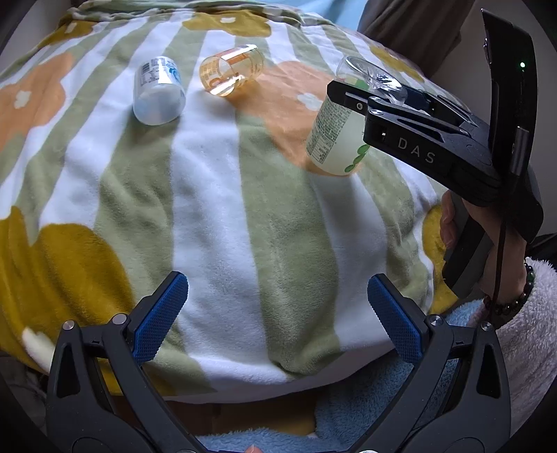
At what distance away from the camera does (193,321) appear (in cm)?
13.8

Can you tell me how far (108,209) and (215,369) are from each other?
0.154 m

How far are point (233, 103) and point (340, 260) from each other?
0.736 feet

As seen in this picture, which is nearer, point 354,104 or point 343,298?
point 354,104

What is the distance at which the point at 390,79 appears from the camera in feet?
0.441

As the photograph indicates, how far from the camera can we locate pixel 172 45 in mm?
277

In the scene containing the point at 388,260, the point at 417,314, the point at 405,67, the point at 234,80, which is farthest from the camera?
the point at 405,67

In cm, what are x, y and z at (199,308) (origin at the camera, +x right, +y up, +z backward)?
(-5.7, -6.8, -14.0)

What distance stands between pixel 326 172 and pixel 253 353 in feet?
0.633

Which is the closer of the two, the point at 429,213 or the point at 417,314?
the point at 417,314

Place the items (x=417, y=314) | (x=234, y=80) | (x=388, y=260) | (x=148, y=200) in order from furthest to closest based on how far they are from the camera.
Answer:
(x=234, y=80), (x=388, y=260), (x=148, y=200), (x=417, y=314)

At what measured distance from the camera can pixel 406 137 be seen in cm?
9.4

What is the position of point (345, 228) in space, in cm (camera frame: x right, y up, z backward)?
(6.6, -1.2, -20.0)

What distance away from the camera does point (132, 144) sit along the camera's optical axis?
176mm

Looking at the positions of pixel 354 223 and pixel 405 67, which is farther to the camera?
pixel 405 67

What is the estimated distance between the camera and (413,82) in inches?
19.13

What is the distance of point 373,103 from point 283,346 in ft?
0.631

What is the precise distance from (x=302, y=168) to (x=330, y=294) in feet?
0.426

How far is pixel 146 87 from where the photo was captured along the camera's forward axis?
15.7 centimetres

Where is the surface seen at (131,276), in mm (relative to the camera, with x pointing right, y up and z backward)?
(-106, -44, -126)

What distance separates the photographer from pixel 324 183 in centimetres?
21.9

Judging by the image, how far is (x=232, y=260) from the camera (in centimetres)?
15.6

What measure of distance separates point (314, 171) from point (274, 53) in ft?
1.046
